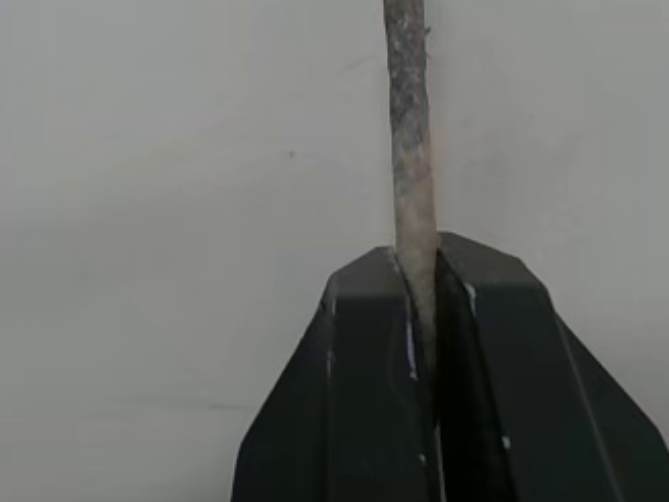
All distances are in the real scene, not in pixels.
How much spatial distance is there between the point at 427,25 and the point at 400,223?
0.105ft

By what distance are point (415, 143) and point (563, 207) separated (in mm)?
22

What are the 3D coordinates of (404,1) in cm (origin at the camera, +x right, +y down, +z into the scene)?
(0.9, -3.3, 10.3)

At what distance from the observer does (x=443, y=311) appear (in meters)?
0.09

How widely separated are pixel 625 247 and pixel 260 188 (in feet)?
0.16

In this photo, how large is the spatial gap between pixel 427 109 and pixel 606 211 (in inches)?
1.06

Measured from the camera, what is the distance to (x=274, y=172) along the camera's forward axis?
0.367 ft

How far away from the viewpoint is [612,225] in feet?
0.34

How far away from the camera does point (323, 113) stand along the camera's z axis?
113mm

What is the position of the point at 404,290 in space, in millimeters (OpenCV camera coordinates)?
(7, 4, 79)

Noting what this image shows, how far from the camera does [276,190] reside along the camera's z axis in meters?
0.11

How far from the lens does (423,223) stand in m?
0.09

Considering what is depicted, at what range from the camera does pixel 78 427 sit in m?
0.11

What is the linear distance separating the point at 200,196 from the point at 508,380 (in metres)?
0.06

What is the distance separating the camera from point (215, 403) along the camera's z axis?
106mm

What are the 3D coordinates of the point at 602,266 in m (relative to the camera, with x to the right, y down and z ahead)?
(0.034, 0.002, 0.102)

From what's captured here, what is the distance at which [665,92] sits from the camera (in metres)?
0.11

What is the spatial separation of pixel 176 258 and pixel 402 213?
3.6 cm
